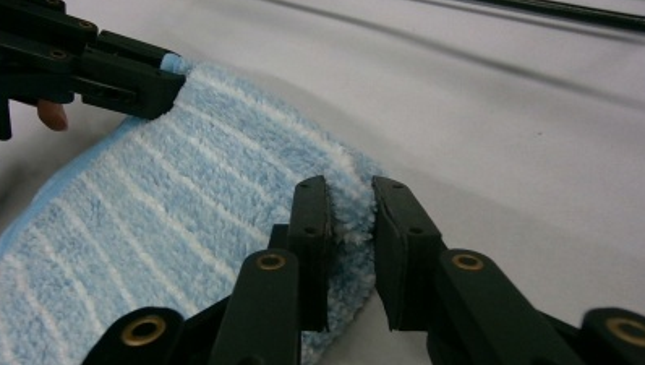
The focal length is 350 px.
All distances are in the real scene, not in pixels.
Prompt: dist point (498, 93) to point (266, 132)?
Response: about 3.2 inches

Prompt: Calculate the distance from point (271, 224) to point (140, 96).
Response: about 3.8 inches

Prompt: Which one is more distant from the lens: point (266, 132) or point (271, 224)?
Response: point (266, 132)

Prompt: Camera distance of point (490, 291)?
Response: about 2.3 inches

